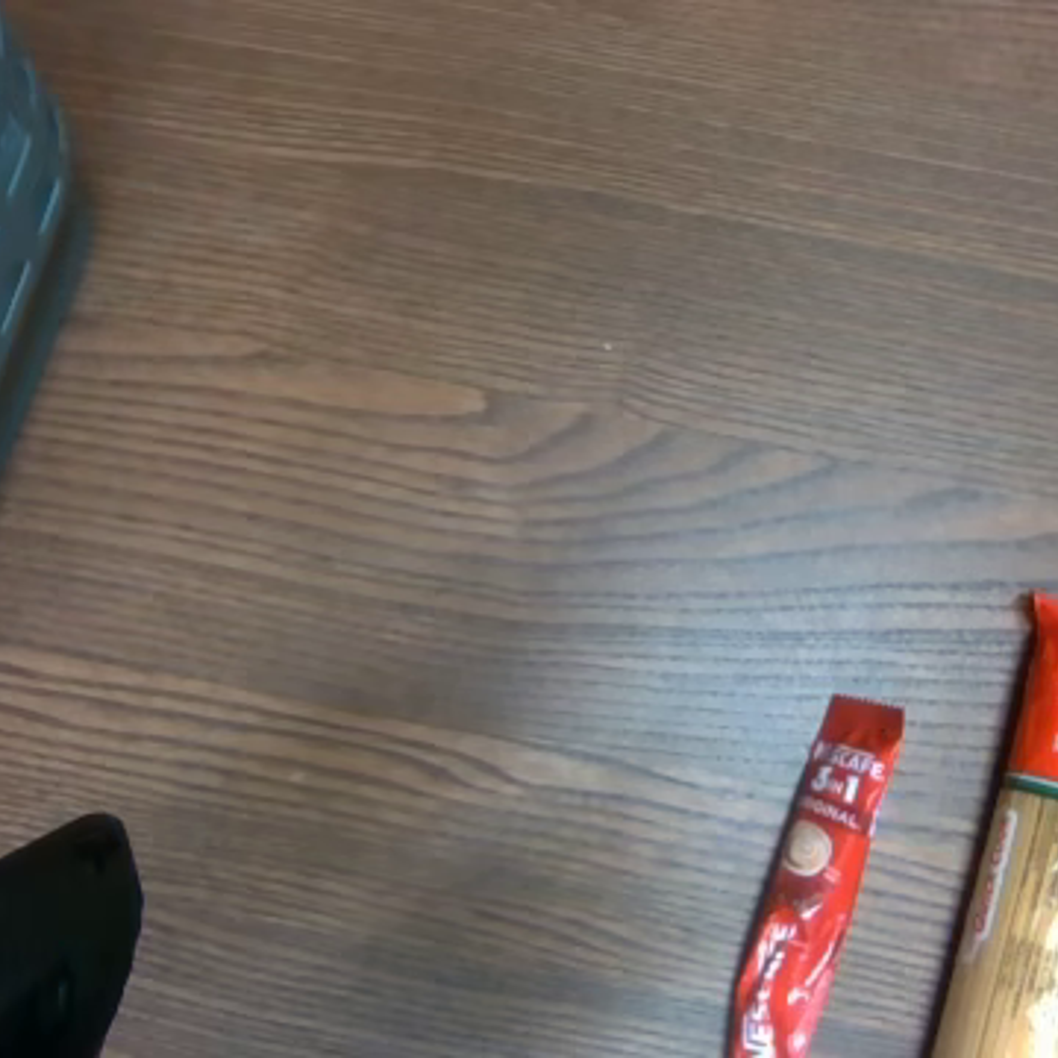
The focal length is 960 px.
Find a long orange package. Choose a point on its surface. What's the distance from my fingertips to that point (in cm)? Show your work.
Where the fingertips would meet: at (620, 870), depth ≈ 9.5 cm
Long orange package: at (783, 988), depth ≈ 30.4 cm
Forward = object depth - fingertip depth = 30.4 - 9.5 = 20.9 cm
Right of the fingertips ≈ 5.0 cm
Down from the fingertips ≈ 11.2 cm
Straight-line distance = √(forward² + right² + down²) = √(20.9² + 5.0² + 11.2²) = 24.2 cm
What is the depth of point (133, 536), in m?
0.335
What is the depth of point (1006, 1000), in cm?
29.3
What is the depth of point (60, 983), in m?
0.083
